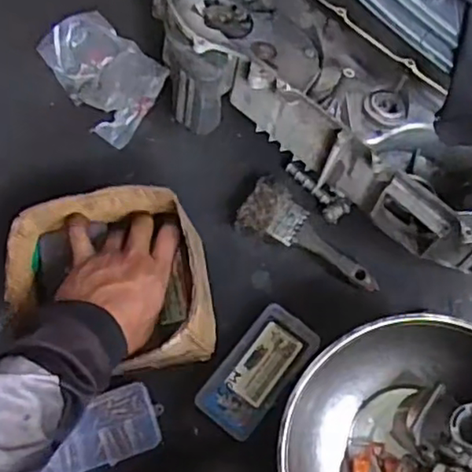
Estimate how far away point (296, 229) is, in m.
0.65
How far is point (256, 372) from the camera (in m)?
0.61
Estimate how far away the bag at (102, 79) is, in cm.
68.6
